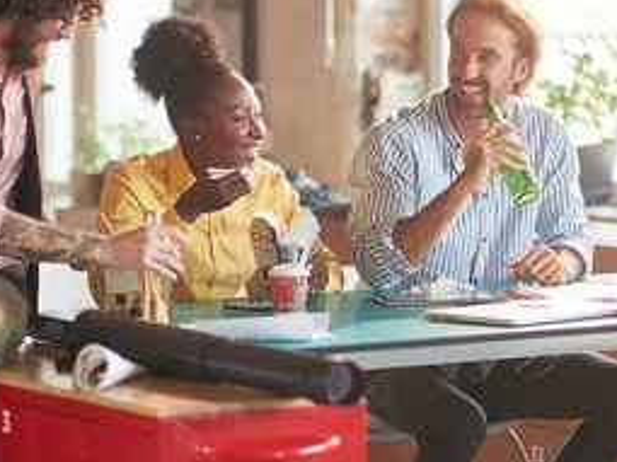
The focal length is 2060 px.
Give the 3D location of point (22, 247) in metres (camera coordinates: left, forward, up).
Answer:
(0.49, 3.51, -0.03)

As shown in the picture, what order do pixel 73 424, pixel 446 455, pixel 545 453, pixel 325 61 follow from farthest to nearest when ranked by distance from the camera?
1. pixel 325 61
2. pixel 545 453
3. pixel 446 455
4. pixel 73 424

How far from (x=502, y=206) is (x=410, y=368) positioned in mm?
423

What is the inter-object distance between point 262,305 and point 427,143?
0.69 m

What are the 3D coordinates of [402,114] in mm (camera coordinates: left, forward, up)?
(-203, 4464, 250)

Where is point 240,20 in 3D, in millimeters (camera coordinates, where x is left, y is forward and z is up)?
(268, 8136, 831)

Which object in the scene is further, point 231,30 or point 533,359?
point 231,30

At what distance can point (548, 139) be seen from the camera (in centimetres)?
452

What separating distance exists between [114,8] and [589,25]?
3.35m

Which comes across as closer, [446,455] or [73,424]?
[73,424]

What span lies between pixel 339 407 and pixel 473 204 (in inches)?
51.6

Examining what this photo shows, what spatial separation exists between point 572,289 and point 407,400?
1.33 feet

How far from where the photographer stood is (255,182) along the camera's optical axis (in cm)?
420

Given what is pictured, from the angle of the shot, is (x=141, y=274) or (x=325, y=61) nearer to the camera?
(x=141, y=274)

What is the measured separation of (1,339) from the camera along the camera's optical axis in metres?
3.49

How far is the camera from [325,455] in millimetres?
3200

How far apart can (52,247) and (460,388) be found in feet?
4.02

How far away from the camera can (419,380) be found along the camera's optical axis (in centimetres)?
429

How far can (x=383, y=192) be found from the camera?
4.37 metres

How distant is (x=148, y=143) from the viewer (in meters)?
9.21

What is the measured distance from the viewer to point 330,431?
3.19m

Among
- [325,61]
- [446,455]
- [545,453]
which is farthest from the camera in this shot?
[325,61]

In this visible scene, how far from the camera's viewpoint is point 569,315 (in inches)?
149
